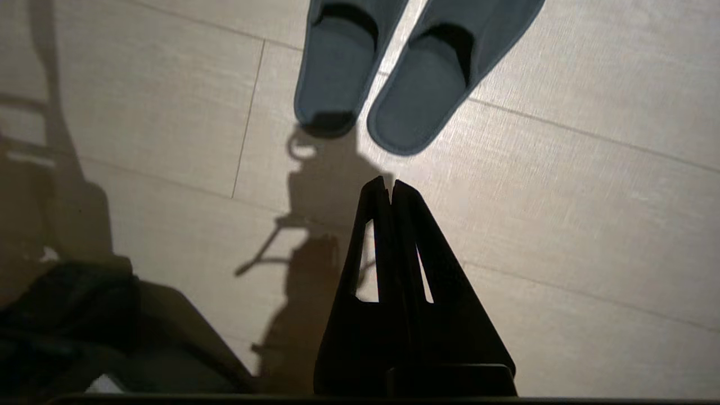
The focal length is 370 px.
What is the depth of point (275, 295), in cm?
49.4
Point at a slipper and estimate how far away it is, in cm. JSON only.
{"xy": [351, 24], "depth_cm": 40.1}
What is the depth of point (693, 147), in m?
0.434
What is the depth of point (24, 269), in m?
0.491
